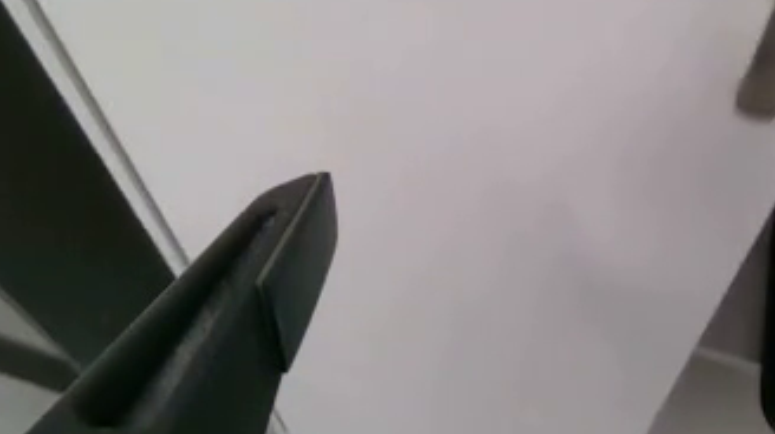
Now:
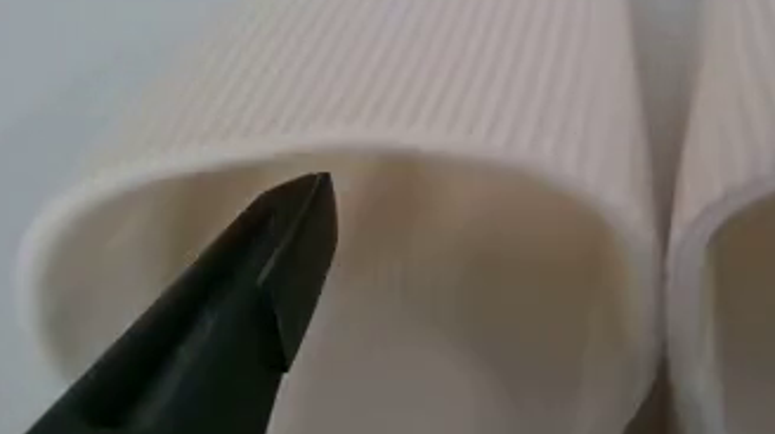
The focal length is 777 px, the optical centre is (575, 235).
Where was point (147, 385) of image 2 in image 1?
on the gripper
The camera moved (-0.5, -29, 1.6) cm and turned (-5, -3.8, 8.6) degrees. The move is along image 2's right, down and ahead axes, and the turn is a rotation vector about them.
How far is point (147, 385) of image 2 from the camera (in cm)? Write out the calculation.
Same point in image 1: it moves with the camera, so can't triangulate
Estimated depth ≈ 8.2 cm
